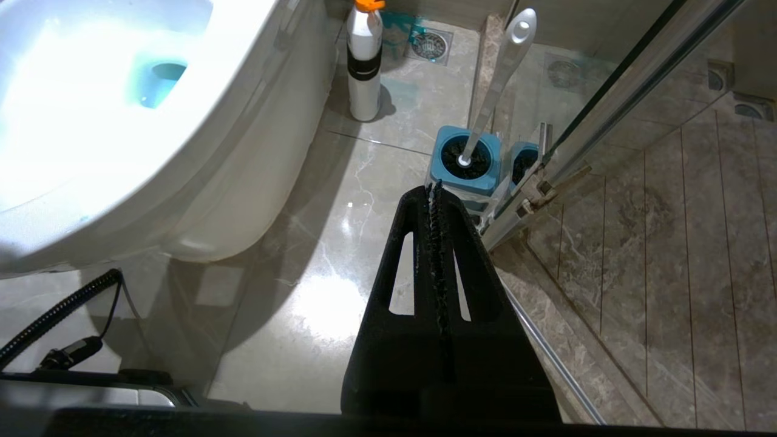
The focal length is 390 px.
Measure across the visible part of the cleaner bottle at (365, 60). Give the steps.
True size ≈ 5.7 cm
Endpoints: (347, 59), (380, 61)
Size in pixels = sqrt((380 - 347)^2 + (61 - 59)^2) = 33 px
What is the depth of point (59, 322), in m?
0.65
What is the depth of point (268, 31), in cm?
38.7
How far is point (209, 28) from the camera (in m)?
0.37
